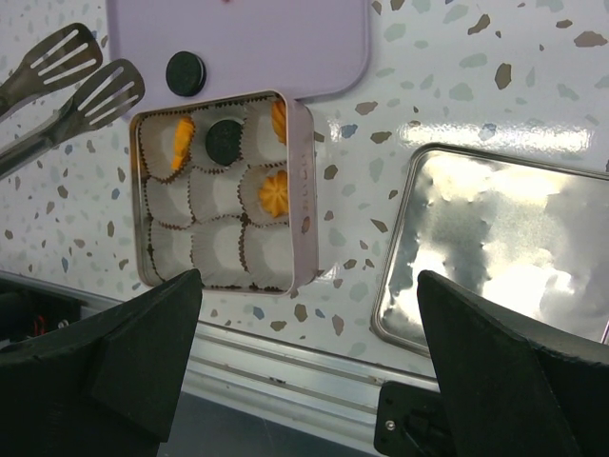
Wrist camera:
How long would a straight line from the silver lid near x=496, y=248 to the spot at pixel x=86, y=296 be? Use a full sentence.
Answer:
Going straight from the silver lid near x=496, y=248 to the spot at pixel x=86, y=296 covers 0.500 meters.
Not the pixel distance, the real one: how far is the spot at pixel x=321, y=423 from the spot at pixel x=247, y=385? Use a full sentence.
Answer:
A straight line from the spot at pixel x=321, y=423 to the spot at pixel x=247, y=385 would be 0.090 meters long.
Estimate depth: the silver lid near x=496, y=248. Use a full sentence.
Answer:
The range from the camera to the silver lid near x=496, y=248 is 0.315 meters.
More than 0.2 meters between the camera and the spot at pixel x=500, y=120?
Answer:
yes
